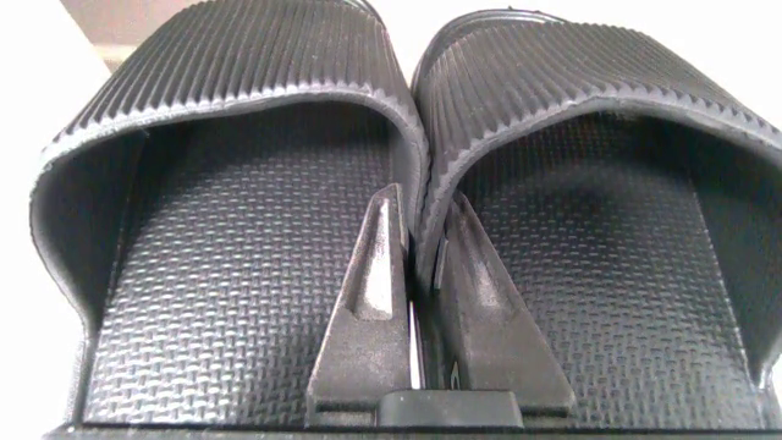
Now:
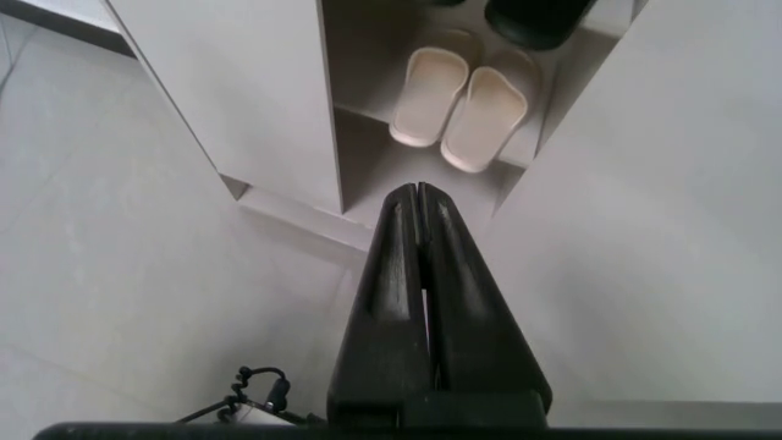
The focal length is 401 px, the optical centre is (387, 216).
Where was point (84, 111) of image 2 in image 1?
out of view
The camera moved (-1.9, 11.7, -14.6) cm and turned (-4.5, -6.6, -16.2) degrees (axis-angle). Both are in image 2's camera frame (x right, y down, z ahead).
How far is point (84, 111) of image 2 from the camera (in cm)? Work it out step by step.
Match in image 1: out of view, so can't triangulate
Depth by eye ≈ 103.6 cm
